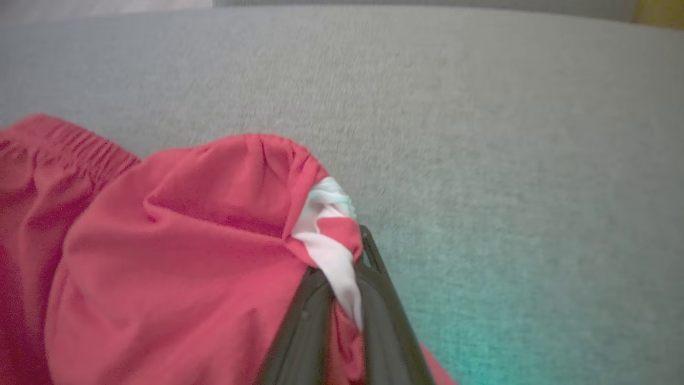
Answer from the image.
1. If you measured straight from pixel (601, 29) to pixel (503, 16) with a ruler, what would you get (inches)?
2.8 inches
2. From the camera, how far is pixel (601, 29) (inches)?
About 7.2 inches from the camera.
3. Distance of pixel (503, 16) from the lens (inches)?
Pixel (503, 16) sits about 7.8 inches away.
